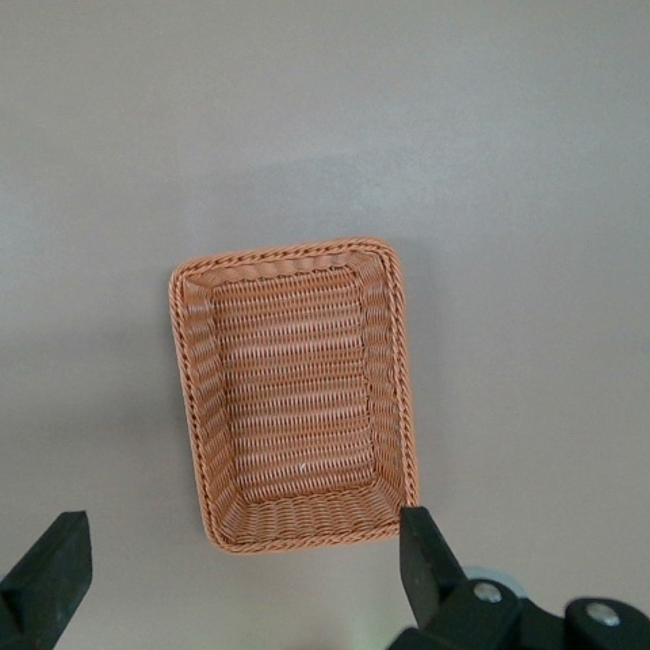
how far is the basket seen at (291, 344) in front of gripper along the direction its pointing
(in cm) Digits only. -> 42.5
How far is the basket seen at (291, 344) laterally from where the fingertips are (cm)? -> 2.7 right
